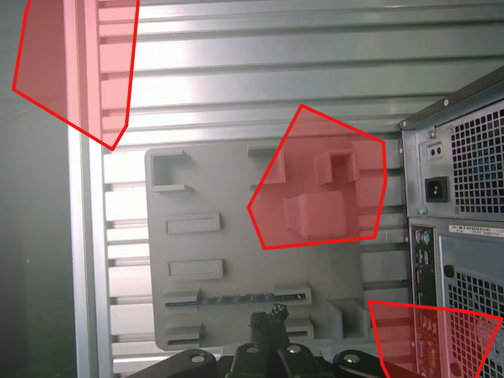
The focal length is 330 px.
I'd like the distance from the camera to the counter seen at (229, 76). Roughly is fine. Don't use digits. thirty-six centimetres
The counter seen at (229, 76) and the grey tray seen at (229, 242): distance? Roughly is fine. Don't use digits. eighteen centimetres
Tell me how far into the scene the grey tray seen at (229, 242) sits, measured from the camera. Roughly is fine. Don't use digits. thirty-four centimetres
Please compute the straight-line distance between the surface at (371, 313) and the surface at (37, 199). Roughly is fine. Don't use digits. one hundred fifteen centimetres
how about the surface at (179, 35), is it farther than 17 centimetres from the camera yes
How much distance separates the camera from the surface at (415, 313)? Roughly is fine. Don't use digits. thirty-three centimetres
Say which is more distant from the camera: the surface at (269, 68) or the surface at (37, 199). the surface at (37, 199)
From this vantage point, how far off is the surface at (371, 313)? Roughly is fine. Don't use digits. thirty-five centimetres
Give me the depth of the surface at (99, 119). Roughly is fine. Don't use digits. thirty-five centimetres
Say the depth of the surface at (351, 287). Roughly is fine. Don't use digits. thirty-four centimetres
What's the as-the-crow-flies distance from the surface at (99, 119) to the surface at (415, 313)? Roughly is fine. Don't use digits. thirty-nine centimetres
